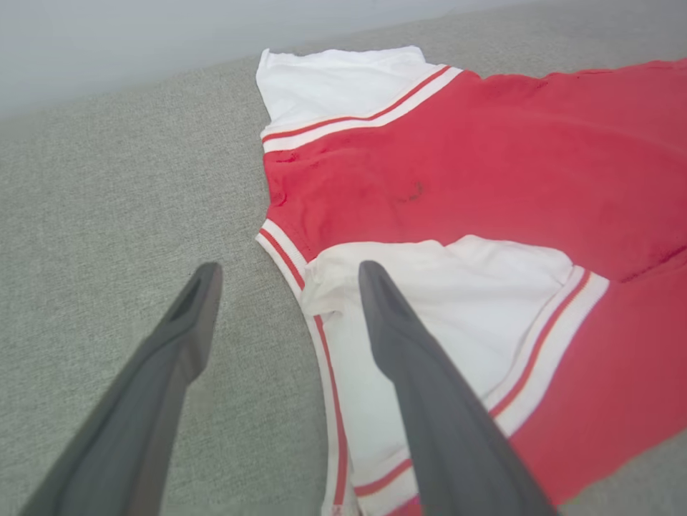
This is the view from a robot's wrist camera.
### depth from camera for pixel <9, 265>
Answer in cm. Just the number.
18.3

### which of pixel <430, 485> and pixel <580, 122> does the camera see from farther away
pixel <580, 122>

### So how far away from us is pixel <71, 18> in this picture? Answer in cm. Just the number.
32.2

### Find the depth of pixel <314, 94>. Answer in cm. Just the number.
26.5

